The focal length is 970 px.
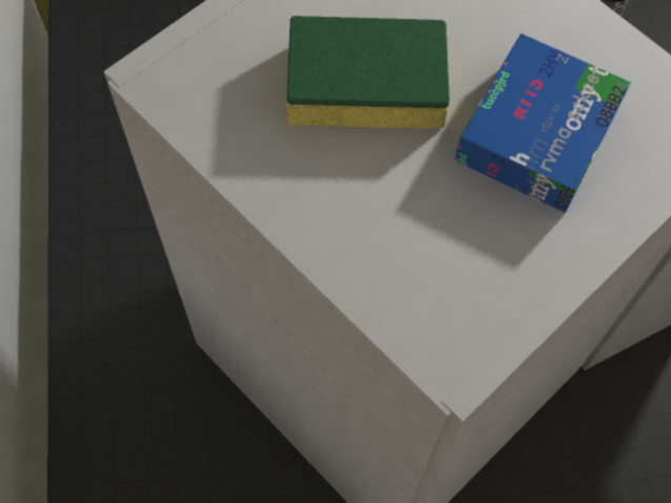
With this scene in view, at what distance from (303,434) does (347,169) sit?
1.292 ft

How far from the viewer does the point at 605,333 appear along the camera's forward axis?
0.953 metres

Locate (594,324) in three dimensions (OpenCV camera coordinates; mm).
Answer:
(203, 57, 752)

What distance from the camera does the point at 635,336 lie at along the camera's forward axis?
3.348 feet

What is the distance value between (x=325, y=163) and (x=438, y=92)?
0.266 feet

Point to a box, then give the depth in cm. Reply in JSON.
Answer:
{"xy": [541, 122], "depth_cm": 57.7}

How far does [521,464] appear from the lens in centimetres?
100.0

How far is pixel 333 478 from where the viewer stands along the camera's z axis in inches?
37.34

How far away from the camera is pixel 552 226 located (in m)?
0.578

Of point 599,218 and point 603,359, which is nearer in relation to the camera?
point 599,218

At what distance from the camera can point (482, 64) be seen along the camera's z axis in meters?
0.628

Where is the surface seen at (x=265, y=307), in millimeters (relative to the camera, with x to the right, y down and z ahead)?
(-49, 40, 691)

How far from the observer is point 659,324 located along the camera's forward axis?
1028 millimetres

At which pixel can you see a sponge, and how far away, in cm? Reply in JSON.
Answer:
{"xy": [367, 72], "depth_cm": 58.8}

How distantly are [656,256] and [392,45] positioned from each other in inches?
11.07

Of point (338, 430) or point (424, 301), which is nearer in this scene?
point (424, 301)

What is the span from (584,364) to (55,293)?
58.1 cm

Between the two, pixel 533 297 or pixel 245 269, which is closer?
pixel 533 297

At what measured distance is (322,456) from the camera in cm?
91.6
